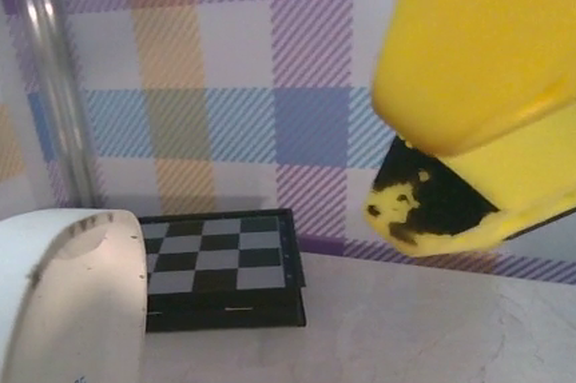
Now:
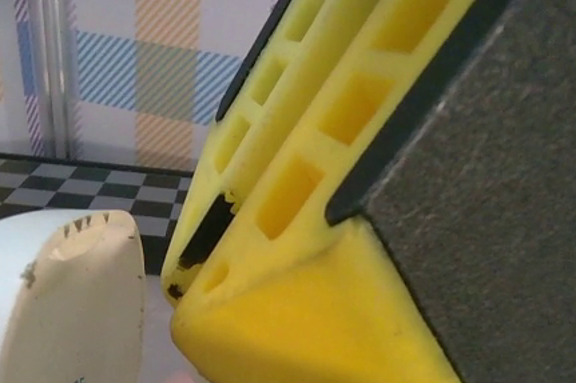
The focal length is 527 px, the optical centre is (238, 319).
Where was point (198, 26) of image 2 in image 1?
[201, 64]
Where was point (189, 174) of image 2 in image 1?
[212, 215]
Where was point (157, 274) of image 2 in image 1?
[189, 329]
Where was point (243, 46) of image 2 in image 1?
[248, 77]
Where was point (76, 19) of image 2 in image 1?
[84, 79]
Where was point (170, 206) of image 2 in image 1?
[195, 255]
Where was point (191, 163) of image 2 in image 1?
[214, 203]
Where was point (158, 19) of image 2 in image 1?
[161, 65]
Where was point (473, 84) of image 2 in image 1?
out of view
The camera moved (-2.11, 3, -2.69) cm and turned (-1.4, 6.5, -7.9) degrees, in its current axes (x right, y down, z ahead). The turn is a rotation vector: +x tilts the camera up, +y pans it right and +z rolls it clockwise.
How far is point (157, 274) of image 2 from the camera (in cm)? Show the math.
Same point in image 1: (189, 329)
Lens distortion: small
With the camera's turn undone = (189, 329) rotated by (1.4, -6.5, 7.9) degrees = (128, 305)
Parallax in y = 305 - 274 = 31 px
Pixels from centre = 305 - 319 = -14 px
Depth = (focal length · move down - pixels from centre · move ahead) / parallax = (527 · 3 - (-14) · (-2.69)) / 31 = (1581 - 37.66) / 31 = 1543.34 / 31 = 49.8 cm
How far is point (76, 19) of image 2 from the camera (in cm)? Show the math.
Same point in image 1: (84, 79)
Lens distortion: small
With the camera's turn undone = (84, 79) rotated by (1.4, -6.5, 7.9) degrees = (52, 30)
Parallax in x = 52 - 76 = -24 px
Pixels from centre = 52 - 238 = -186 px
Depth = (focal length · move right - pixels from centre · move ahead) / parallax = (527 · (-2.11) - (-186) · (-2.69)) / (-24) = (-1111.97 - 500.34) / (-24) = -1612.31 / (-24) = 67.2 cm
